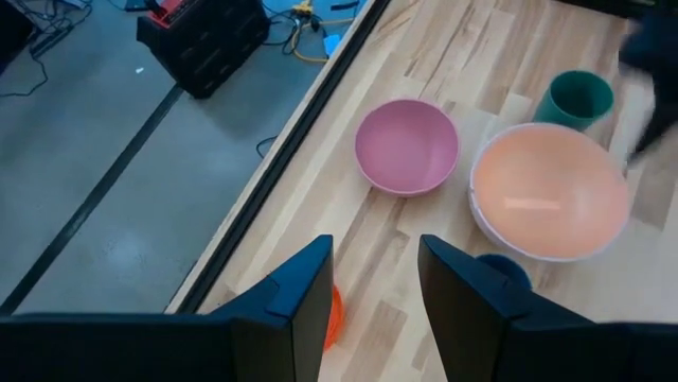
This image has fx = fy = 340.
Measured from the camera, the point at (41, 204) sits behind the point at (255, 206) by 1027 mm.
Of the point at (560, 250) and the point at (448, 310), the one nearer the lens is the point at (448, 310).
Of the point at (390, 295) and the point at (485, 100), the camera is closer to the point at (390, 295).
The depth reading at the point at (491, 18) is 634 mm.
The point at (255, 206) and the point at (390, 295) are 247 mm apart.
